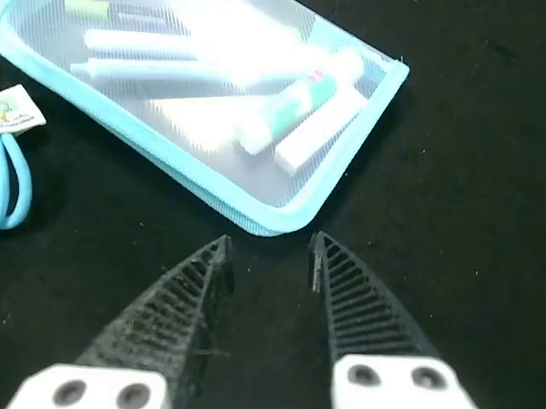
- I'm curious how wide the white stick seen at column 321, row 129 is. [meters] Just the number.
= 0.019
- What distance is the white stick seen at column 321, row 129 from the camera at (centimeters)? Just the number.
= 22.9
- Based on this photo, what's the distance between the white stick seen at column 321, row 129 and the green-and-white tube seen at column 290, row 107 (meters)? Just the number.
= 0.023
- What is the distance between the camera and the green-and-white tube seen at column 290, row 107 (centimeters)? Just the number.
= 23.3
